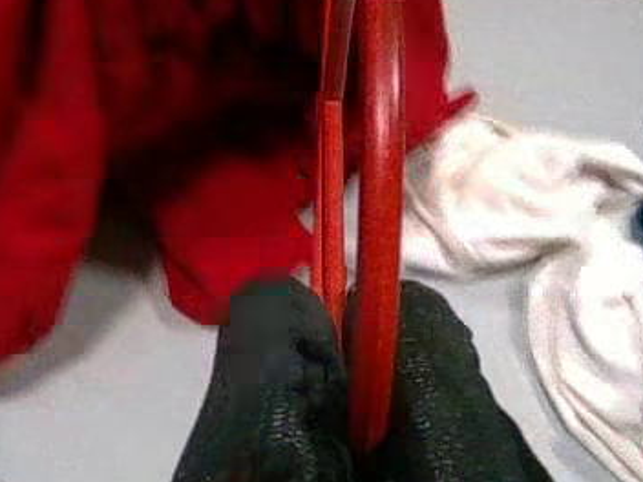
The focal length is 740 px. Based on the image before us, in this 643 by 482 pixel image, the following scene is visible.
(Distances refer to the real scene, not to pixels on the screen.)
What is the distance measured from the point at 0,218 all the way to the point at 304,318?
0.18m

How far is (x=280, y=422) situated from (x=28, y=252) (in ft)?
0.62

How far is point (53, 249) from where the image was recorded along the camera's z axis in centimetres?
23.4

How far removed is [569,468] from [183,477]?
0.25 meters

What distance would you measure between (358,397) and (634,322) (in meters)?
0.28

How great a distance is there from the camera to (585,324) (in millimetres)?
315

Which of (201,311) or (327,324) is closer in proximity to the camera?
(327,324)

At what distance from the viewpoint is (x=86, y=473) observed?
23.8 centimetres

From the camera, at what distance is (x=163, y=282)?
0.30 metres

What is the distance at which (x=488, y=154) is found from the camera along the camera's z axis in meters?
0.38

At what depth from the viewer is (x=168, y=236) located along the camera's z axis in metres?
0.30

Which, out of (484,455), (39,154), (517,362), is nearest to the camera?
(484,455)

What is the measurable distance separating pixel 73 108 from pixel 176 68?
46 mm

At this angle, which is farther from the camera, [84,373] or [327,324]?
[84,373]

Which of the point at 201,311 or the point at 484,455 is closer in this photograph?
the point at 484,455

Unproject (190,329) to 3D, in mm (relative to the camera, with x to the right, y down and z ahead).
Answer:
(-52, 35, 289)

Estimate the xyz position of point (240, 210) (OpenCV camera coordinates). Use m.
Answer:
(-0.036, -0.013, 0.320)

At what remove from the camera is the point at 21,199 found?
22.6 cm

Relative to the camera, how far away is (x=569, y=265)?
0.34 meters

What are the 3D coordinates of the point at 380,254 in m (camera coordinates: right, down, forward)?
(0.005, 0.001, 0.061)

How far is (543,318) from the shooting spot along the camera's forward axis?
0.33 meters

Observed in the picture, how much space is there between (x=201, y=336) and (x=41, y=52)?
123mm

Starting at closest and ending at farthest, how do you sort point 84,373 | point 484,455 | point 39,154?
point 484,455
point 39,154
point 84,373
